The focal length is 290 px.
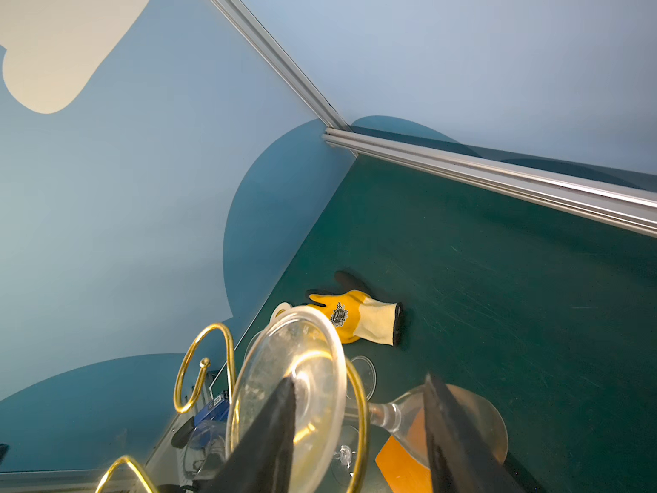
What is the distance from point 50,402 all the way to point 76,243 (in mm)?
345

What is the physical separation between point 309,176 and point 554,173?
554 mm

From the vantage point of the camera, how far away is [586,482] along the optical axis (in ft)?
0.91

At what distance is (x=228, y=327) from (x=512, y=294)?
0.70 meters

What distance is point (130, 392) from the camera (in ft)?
2.50

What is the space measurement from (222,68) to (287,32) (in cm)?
15.9

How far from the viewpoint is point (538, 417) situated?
31.8 centimetres

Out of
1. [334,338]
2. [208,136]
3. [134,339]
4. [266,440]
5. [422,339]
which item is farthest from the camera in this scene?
[134,339]

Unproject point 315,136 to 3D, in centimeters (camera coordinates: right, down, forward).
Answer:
(-2.9, -26.9, 73.3)

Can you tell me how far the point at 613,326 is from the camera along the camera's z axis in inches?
11.86

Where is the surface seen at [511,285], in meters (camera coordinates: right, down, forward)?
(0.262, 0.050, 0.390)

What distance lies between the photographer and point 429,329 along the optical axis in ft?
1.46

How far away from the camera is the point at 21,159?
51.6 centimetres

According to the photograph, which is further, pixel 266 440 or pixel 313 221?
pixel 313 221

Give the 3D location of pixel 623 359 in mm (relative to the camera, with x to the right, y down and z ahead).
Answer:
(317, 113, 287)

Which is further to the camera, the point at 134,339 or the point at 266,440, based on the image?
the point at 134,339

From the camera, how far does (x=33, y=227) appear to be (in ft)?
1.83

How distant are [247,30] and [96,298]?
0.60 m

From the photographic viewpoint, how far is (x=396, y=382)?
0.45m

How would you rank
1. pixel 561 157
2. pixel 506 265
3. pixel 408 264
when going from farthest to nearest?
pixel 408 264 > pixel 506 265 > pixel 561 157

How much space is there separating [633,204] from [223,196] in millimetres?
703

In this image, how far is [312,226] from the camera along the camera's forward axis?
0.83 metres
